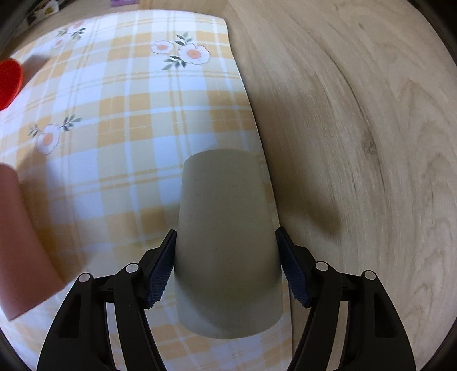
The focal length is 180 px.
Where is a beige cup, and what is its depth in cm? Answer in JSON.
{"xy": [227, 245], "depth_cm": 7.8}
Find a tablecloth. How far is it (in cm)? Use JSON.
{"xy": [120, 120], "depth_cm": 11.6}
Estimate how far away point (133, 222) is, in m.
0.11
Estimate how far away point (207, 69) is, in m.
0.15
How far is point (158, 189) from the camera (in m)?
0.12
